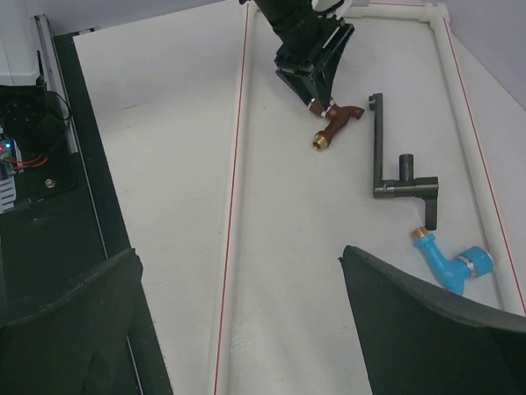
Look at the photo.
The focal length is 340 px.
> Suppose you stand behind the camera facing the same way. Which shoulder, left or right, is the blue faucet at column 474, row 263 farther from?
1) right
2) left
2
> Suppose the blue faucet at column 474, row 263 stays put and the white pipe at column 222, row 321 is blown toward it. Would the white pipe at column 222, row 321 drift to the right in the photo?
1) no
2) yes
2
